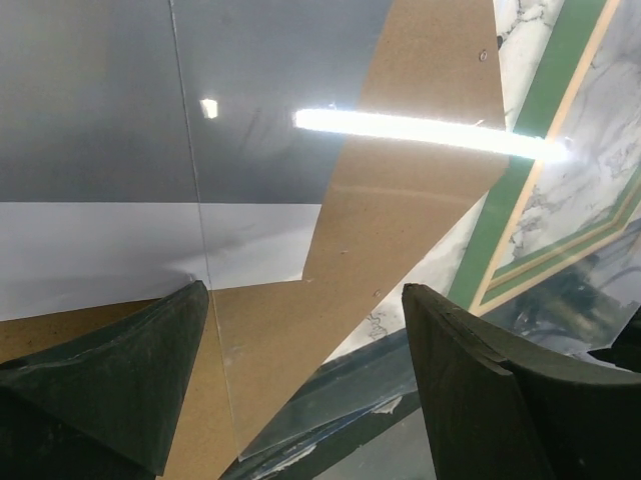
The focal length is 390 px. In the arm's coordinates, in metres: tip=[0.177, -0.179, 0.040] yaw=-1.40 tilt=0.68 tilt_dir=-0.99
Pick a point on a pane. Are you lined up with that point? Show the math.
Pane: pixel (300, 401)
Going straight down, the gripper lands at: (271, 260)
Error right in the image ≈ 0.016 m
Error up in the image ≈ -0.132 m
Image right, in the arm's axes = (cos(yaw), sin(yaw)) = (cos(-1.40), sin(-1.40)) = (0.170, -0.985)
Image up, in the arm's axes = (-sin(yaw), cos(yaw)) = (0.985, 0.170)
Move = error right × image right + error up × image up = 0.016 × (0.170, -0.985) + (-0.132) × (0.985, 0.170) = (-0.127, -0.038) m
Goal = tip + move = (0.177, -0.179) + (-0.127, -0.038) = (0.050, -0.217) m
Distance to move = √((-0.127)² + (-0.038)²) = 0.133 m
Lined up (within 0.02 m)? 0.133 ≥ 0.02, so no
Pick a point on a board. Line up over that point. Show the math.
Board: pixel (420, 200)
Going straight down, the gripper lands at: (271, 260)
Error right in the image ≈ 0.090 m
Error up in the image ≈ 0.000 m
Image right, in the arm's axes = (cos(yaw), sin(yaw)) = (cos(-1.40), sin(-1.40)) = (0.170, -0.985)
Image up, in the arm's axes = (-sin(yaw), cos(yaw)) = (0.985, 0.170)
Move = error right × image right + error up × image up = 0.090 × (0.170, -0.985) + 0.000 × (0.985, 0.170) = (0.015, -0.089) m
Goal = tip + move = (0.177, -0.179) + (0.015, -0.089) = (0.192, -0.268) m
Distance to move = √(0.015² + (-0.089)²) = 0.090 m
Lined up to begin with (within 0.02 m)? 0.090 ≥ 0.02, so no
